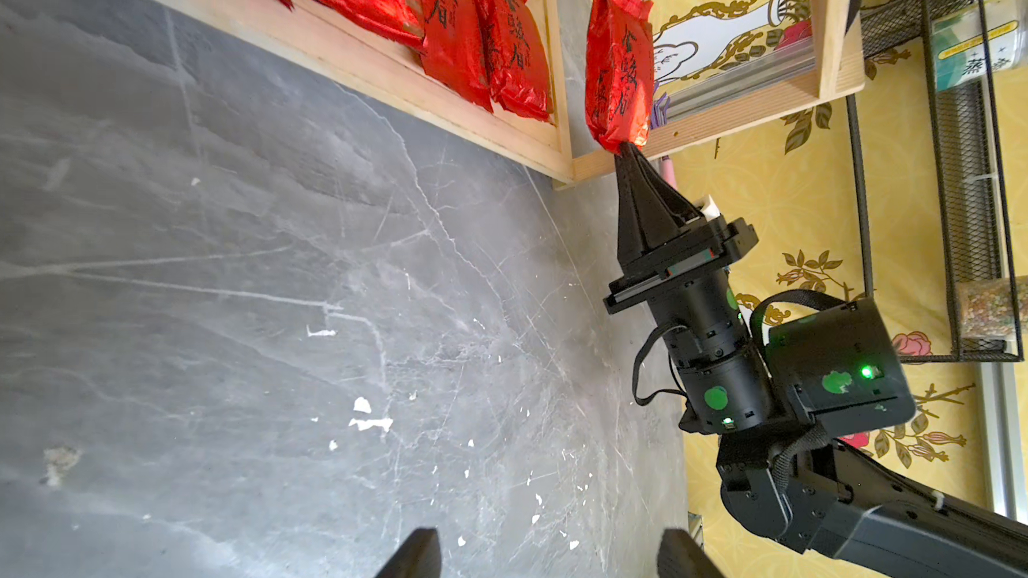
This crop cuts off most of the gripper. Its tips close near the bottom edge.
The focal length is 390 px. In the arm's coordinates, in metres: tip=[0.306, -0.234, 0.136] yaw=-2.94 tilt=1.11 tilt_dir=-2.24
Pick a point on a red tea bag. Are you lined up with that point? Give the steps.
Red tea bag: at (454, 60)
Where the gripper would land, going straight down: (288, 484)
Offset right in the image: about 0.050 m
Offset up in the image: about 0.207 m
Image right, in the arm's axes = (cos(yaw), sin(yaw)) = (cos(-2.94), sin(-2.94)) = (-0.980, -0.200)
Image up, in the arm's axes = (-sin(yaw), cos(yaw)) = (0.200, -0.980)
Move = offset right * image right + offset up * image up = 0.050 * (-0.980, -0.200) + 0.207 * (0.200, -0.980) = (-0.008, -0.213) m
Target = tip + move = (0.306, -0.234) + (-0.008, -0.213) = (0.298, -0.447) m
Distance to move = sqrt((-0.008)^2 + (-0.213)^2) = 0.213 m
Lined up (within 0.02 m)? 0.213 >= 0.02, so no
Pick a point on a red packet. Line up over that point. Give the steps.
Red packet: at (618, 33)
Where the gripper would land, going straight down: (288, 484)
Offset right in the image: about 0.128 m
Offset up in the image: about 0.250 m
Image right, in the arm's axes = (cos(yaw), sin(yaw)) = (cos(-2.94), sin(-2.94)) = (-0.980, -0.200)
Image up, in the arm's axes = (-sin(yaw), cos(yaw)) = (0.200, -0.980)
Move = offset right * image right + offset up * image up = 0.128 * (-0.980, -0.200) + 0.250 * (0.200, -0.980) = (-0.075, -0.271) m
Target = tip + move = (0.306, -0.234) + (-0.075, -0.271) = (0.231, -0.505) m
Distance to move = sqrt((-0.075)^2 + (-0.271)^2) = 0.281 m
Lined up to begin with (within 0.02 m)? 0.281 >= 0.02, so no
